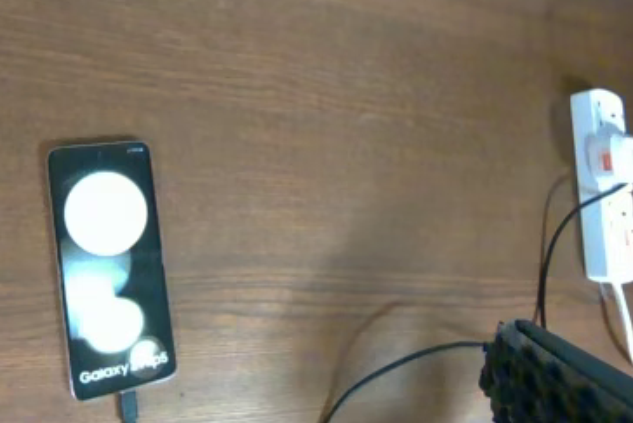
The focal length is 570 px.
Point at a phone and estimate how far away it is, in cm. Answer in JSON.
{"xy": [119, 329], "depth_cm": 38.0}
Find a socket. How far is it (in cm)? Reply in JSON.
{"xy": [609, 223], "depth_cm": 59.0}
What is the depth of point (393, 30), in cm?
54.0
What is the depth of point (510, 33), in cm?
61.3
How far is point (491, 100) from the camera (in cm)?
58.2
